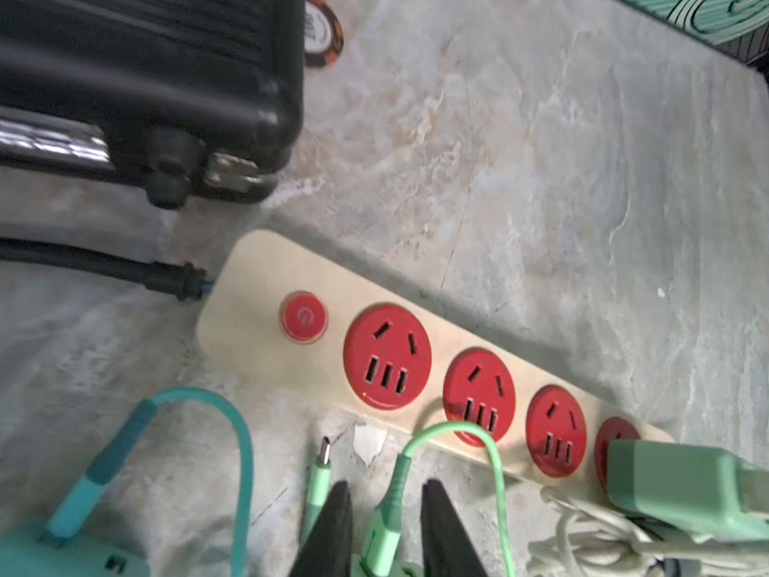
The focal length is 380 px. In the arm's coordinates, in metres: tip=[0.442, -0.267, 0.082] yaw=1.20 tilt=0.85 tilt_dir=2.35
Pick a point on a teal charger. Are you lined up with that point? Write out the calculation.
Teal charger: at (43, 571)
Spot straight below the gripper: (319, 458)
Error right in the image ≈ -0.077 m
Error up in the image ≈ -0.018 m
Image right, in the arm's axes = (cos(yaw), sin(yaw)) = (cos(1.20), sin(1.20)) = (0.362, 0.932)
Image up, in the arm's axes = (-sin(yaw), cos(yaw)) = (-0.932, 0.362)
Move = error right · image right + error up · image up = -0.077 · (0.362, 0.932) + (-0.018) · (-0.932, 0.362) = (-0.011, -0.078) m
Target = tip + move = (0.442, -0.267) + (-0.011, -0.078) = (0.431, -0.345) m
Length of the move = √((-0.011)² + (-0.078)²) = 0.079 m
Lined up (within 0.02 m)? 0.079 ≥ 0.02, so no
